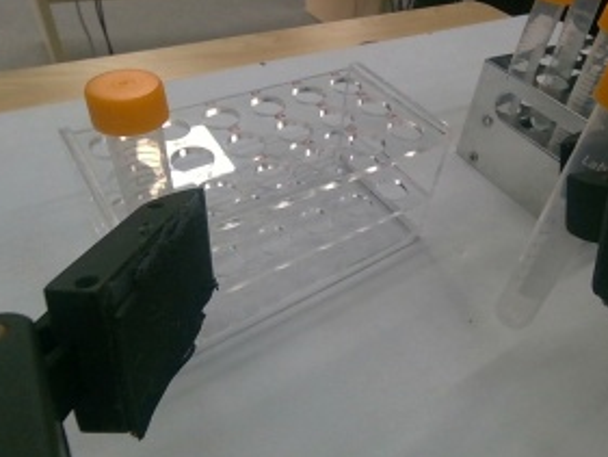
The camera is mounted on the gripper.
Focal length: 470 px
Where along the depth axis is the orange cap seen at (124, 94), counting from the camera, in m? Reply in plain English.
The camera is separated from the orange cap seen at (124, 94) by 0.127m.
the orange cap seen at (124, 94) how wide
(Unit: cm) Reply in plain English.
The width of the orange cap seen at (124, 94) is 2.0cm.
